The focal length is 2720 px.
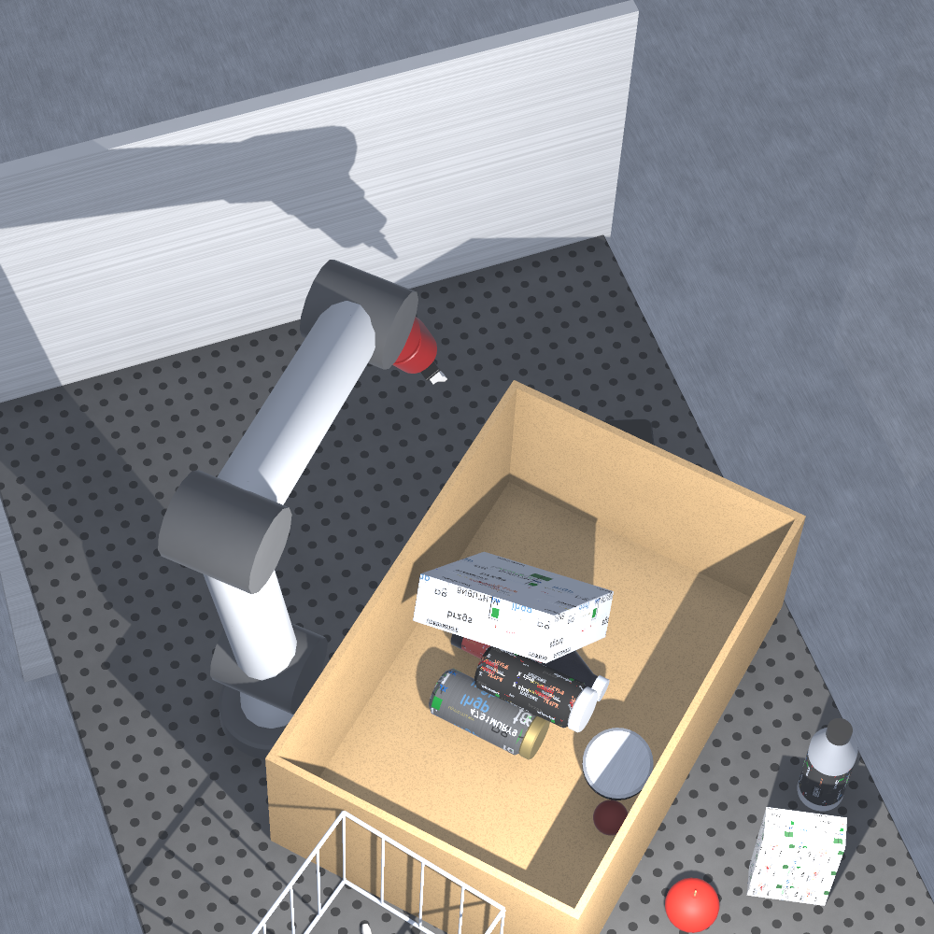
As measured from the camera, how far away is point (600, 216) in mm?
3744

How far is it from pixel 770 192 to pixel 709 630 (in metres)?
1.53

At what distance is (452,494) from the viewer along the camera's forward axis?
10.855 ft

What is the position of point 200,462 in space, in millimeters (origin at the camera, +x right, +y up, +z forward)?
(-349, 5, 3560)

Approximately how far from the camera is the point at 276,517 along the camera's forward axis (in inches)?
111.33

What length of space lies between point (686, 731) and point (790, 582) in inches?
49.77

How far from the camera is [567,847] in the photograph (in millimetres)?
3278

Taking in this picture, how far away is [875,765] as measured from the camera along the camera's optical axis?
4.20 meters

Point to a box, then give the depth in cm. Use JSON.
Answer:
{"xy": [797, 856], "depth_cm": 314.6}

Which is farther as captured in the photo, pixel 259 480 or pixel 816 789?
pixel 816 789

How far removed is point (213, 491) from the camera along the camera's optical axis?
2.84 meters

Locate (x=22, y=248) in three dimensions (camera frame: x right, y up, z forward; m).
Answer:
(-0.547, 0.269, 3.354)

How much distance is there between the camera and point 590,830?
329.1cm

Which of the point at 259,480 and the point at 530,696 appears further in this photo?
the point at 530,696

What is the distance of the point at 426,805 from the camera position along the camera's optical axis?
10.833ft

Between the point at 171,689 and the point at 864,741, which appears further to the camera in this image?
the point at 864,741

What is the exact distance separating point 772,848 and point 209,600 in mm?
794

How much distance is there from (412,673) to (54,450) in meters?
0.57
